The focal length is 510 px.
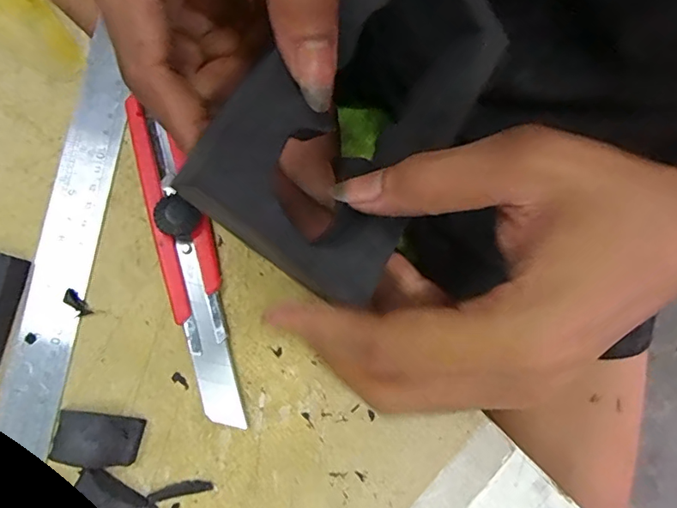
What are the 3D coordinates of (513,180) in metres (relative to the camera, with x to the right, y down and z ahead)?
(0.054, -0.023, 0.158)

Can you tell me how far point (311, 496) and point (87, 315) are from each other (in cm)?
14.2

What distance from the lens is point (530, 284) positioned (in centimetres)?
14.9

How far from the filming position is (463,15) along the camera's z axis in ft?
0.704

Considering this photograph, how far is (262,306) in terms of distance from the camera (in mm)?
259

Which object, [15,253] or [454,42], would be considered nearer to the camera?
[454,42]

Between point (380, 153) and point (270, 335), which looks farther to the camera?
point (270, 335)

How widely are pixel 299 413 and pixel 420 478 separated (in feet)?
0.216

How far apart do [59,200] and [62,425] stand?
0.114 m

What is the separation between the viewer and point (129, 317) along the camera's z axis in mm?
258

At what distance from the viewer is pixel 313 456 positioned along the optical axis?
24.7cm

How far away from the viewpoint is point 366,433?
9.83 inches

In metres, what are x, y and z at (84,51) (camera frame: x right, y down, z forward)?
(-0.142, -0.113, 0.285)

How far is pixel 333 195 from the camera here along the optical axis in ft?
0.607

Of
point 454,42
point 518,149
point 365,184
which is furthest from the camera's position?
point 454,42

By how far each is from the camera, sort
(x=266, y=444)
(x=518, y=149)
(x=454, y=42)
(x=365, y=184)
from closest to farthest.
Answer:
(x=518, y=149) < (x=365, y=184) < (x=454, y=42) < (x=266, y=444)

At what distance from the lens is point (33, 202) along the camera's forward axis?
0.884 ft

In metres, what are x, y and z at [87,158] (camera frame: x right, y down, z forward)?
(-0.136, -0.052, 0.275)

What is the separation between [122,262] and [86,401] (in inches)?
2.76

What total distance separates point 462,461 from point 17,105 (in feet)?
0.984

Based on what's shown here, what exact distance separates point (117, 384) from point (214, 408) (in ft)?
0.170

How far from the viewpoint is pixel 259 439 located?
0.814 ft

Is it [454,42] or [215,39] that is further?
[454,42]
